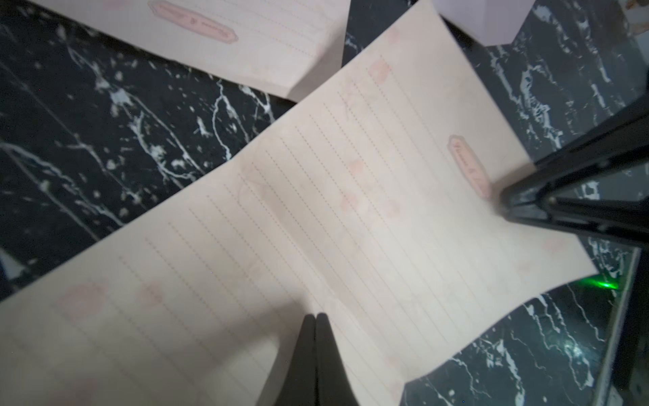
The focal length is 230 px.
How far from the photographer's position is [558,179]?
0.089m

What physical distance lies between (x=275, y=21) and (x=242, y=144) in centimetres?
6.0

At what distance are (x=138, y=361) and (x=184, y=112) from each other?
8.8 cm

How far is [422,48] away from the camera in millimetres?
102

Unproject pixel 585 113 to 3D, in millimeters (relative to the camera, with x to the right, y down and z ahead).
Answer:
(262, -77, 221)

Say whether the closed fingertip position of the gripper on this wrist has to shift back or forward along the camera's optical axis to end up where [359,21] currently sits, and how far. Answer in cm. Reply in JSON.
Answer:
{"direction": "forward", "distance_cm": 3.3}

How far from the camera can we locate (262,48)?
0.346ft

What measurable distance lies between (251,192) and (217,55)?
0.188ft

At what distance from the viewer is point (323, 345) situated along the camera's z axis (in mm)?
74

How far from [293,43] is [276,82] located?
2.2 cm

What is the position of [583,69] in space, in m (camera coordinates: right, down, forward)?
(0.268, -0.120, 0.227)

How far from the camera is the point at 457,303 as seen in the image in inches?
4.42

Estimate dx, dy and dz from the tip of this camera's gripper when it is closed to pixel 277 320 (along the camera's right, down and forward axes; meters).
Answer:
(-0.018, -0.001, 0.003)

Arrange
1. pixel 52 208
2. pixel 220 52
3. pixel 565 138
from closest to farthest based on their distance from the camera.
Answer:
1. pixel 52 208
2. pixel 220 52
3. pixel 565 138

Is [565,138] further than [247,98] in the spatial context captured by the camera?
Yes

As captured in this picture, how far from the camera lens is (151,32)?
9.0 centimetres

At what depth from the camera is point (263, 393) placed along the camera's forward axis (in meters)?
0.095

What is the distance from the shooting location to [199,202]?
3.61 inches

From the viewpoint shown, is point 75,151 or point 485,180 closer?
point 75,151

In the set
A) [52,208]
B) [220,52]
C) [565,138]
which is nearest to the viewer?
[52,208]

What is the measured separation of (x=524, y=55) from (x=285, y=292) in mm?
256

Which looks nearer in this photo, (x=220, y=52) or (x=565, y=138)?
(x=220, y=52)

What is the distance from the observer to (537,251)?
0.104 meters

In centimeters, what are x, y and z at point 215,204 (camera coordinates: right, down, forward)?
(-4.2, 0.2, 9.3)

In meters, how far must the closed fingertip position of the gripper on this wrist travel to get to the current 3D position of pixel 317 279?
0.018

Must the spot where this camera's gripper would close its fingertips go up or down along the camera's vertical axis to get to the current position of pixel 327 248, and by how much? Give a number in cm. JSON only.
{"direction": "up", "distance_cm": 2.9}

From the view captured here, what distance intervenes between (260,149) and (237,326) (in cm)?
7.0
